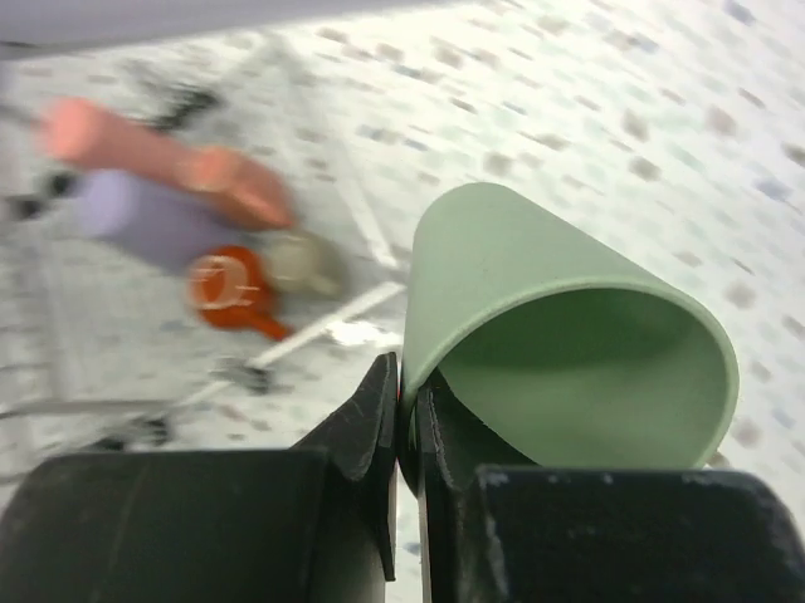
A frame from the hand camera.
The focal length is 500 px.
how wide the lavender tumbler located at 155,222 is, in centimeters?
6.9cm
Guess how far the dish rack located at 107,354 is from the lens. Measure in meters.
0.583m
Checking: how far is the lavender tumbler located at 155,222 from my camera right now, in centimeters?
41.6cm
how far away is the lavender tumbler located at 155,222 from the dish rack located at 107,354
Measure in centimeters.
25.5cm
